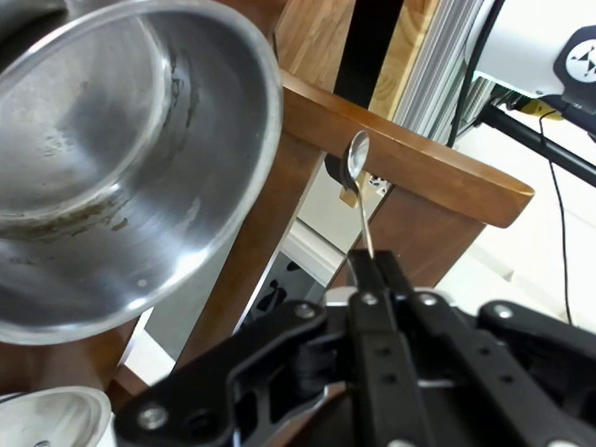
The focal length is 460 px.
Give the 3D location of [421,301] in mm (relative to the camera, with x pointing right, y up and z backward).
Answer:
(34, -22, -127)

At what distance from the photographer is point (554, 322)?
0.116 metres

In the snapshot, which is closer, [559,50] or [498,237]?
[559,50]

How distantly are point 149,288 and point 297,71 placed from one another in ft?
0.748

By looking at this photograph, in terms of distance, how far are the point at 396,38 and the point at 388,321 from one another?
44.5 cm

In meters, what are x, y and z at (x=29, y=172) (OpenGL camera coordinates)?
(-0.130, 0.025, -0.219)

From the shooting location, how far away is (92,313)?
8.18 inches

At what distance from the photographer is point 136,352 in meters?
0.477

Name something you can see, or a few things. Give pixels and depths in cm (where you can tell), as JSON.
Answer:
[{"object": "spoon", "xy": [357, 155]}, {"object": "silvery pot", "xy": [213, 192], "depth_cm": 25.3}, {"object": "wooden chair", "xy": [405, 161], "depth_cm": 32.5}]

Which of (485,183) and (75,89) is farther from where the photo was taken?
(485,183)

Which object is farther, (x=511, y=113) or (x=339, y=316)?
(x=511, y=113)

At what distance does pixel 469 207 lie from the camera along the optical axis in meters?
0.327

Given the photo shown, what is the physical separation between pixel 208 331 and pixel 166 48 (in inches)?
11.79

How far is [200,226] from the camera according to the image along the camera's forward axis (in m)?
0.251

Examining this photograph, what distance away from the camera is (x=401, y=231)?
35.9cm

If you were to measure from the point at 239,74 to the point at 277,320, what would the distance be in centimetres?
13.5

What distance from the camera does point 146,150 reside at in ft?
0.861

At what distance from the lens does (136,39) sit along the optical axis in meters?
0.221
